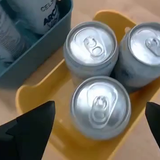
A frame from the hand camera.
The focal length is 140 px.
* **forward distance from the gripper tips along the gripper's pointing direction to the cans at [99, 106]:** 2.3 cm
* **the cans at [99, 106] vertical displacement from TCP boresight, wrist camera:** Down 1.5 cm
